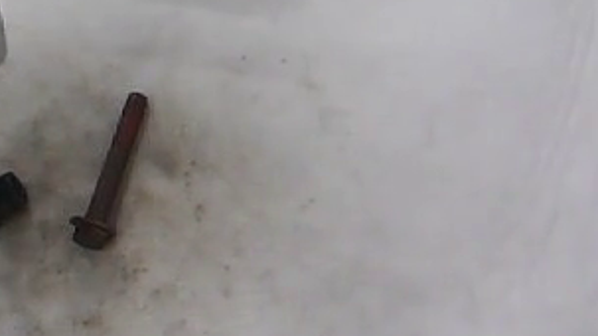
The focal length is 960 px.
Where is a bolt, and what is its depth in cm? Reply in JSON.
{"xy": [95, 228], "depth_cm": 42.2}
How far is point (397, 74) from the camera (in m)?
0.421
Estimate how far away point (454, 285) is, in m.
0.385
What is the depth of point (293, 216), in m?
0.414
